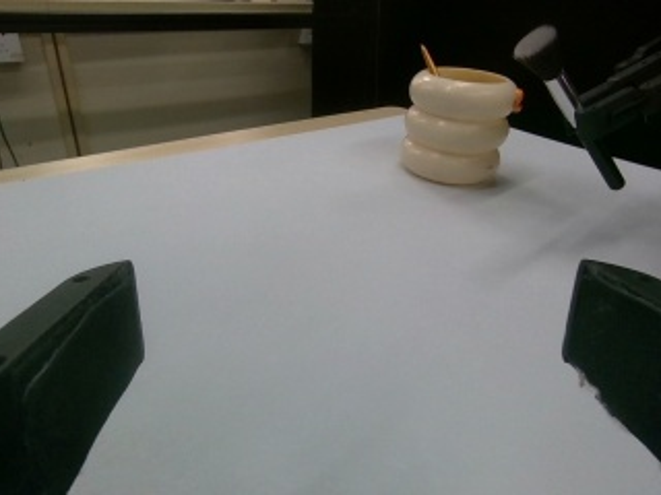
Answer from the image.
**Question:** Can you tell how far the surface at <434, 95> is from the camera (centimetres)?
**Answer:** The depth is 41.9 centimetres.

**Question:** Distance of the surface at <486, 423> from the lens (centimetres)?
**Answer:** 21.3 centimetres, roughly.

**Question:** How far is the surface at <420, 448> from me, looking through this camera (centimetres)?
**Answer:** Around 19.8 centimetres.

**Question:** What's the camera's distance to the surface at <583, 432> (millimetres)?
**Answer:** Its depth is about 214 millimetres.

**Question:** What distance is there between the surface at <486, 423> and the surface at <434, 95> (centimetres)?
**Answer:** They're about 30.4 centimetres apart.

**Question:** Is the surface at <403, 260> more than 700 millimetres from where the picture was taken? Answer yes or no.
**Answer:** no

